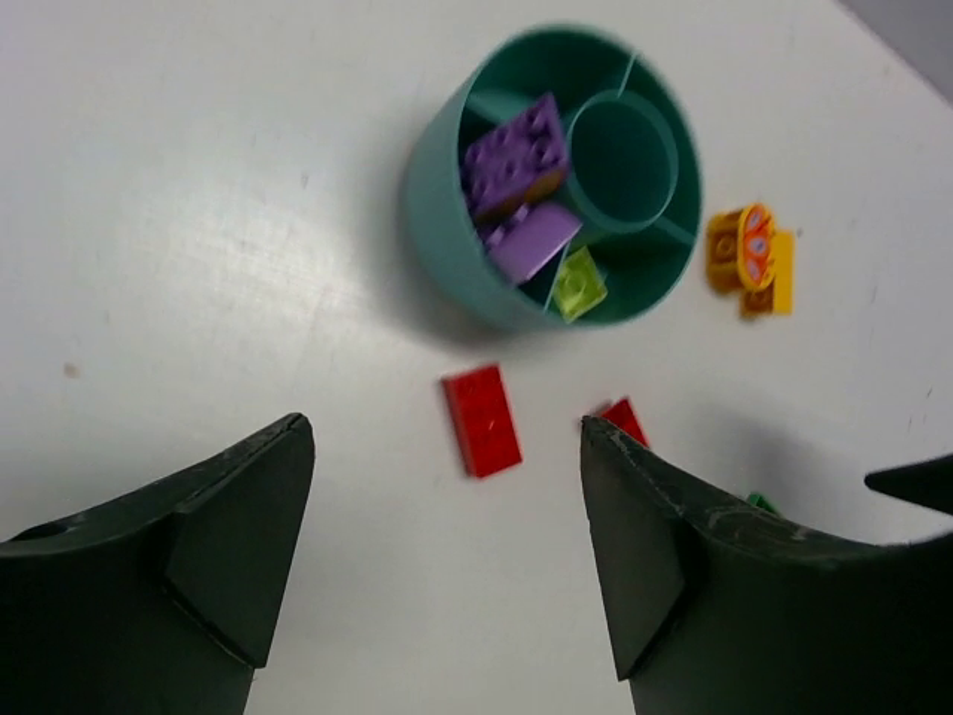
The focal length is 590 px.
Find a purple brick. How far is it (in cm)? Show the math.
Position in the image: (514, 164)
Opposite edges: (466, 198), (561, 134)
Apparent size = sqrt((561 - 466)^2 + (198 - 134)^2) = 115 px
Real size: about 5.0 cm
Distance from the camera = focal length * real size / apparent size = 590 * 5.0 / 115 = 25.7 cm
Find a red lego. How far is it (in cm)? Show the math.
Position in the image: (478, 402)
Opposite edges: (469, 372), (496, 471)
Apparent size = sqrt((496 - 469)^2 + (471 - 372)^2) = 103 px
Real size: about 6.1 cm
Distance from the camera = focal length * real size / apparent size = 590 * 6.1 / 103 = 34.9 cm
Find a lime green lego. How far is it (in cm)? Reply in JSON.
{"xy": [581, 291], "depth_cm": 33.4}
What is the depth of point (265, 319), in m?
0.315
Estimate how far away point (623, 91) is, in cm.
31.9
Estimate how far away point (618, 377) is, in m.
0.411
